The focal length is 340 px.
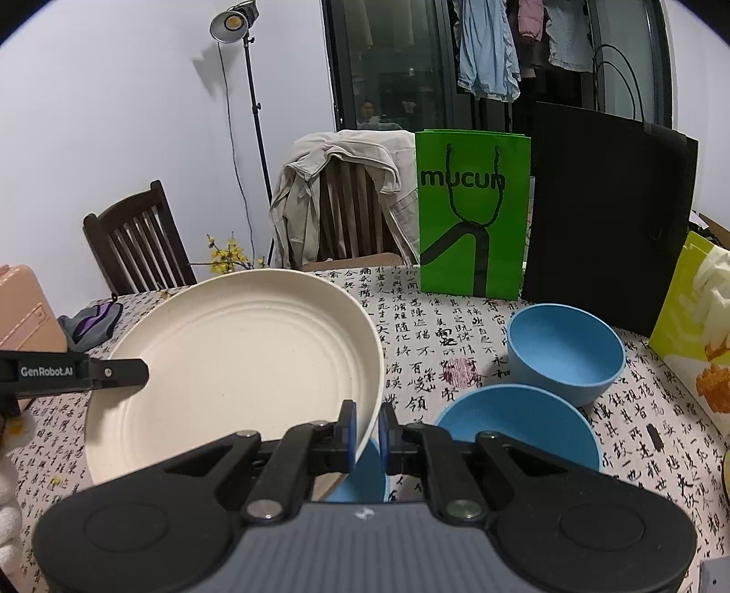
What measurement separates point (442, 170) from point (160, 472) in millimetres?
513

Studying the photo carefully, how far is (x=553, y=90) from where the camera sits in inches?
92.63

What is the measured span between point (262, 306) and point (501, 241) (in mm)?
419

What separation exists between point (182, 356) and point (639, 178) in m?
0.566

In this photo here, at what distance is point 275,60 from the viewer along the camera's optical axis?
1299 millimetres

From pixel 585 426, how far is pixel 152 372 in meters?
0.347

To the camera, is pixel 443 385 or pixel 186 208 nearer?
pixel 443 385

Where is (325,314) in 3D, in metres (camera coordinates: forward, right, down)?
(0.207, -0.025, -0.009)

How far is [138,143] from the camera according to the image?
0.902 metres

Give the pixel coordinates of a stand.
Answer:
(235, 20)

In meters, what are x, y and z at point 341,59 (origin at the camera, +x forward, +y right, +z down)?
(1.462, -0.142, -1.527)

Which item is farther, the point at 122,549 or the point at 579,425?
the point at 579,425

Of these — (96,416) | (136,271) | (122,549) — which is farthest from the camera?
(136,271)

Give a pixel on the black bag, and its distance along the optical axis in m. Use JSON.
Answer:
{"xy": [607, 219], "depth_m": 0.386}

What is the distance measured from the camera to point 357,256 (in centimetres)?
133.9

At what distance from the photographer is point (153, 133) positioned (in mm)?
979

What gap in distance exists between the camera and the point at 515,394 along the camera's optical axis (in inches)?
11.78

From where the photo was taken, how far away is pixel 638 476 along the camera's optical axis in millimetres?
254

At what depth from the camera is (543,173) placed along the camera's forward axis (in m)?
0.414
